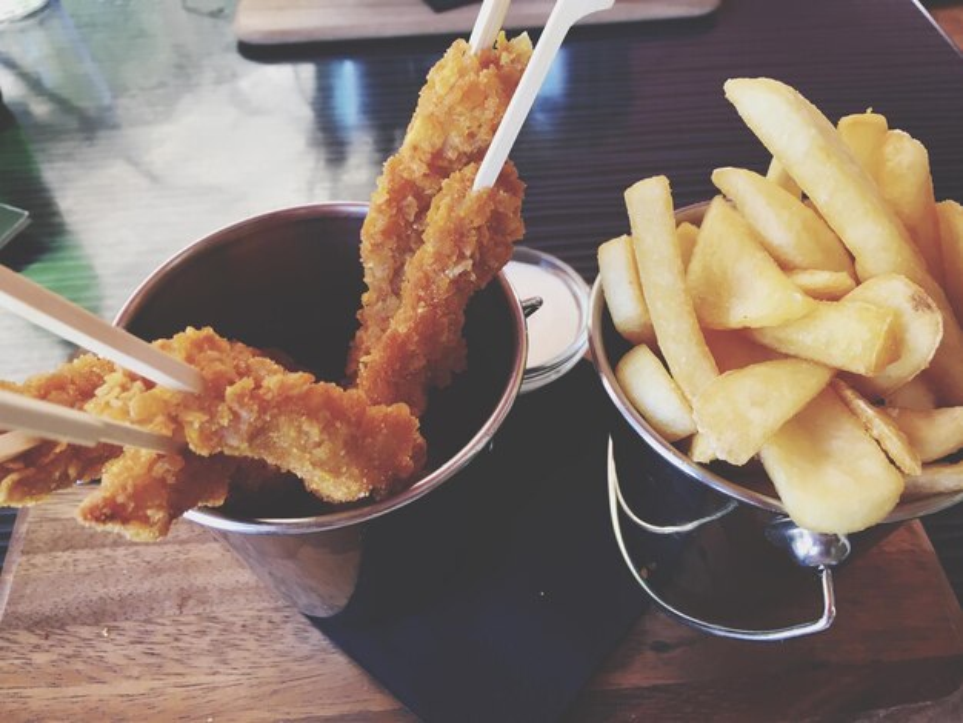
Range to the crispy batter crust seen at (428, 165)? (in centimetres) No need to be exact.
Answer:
That's 26 cm.
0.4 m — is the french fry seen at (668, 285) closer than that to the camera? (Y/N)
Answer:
Y
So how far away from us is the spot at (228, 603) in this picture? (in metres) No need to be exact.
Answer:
Roughly 0.30 m.
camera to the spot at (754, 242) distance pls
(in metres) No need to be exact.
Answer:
The camera is 0.26 m from the spot at (754, 242).
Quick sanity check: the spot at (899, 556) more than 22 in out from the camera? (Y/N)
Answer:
N
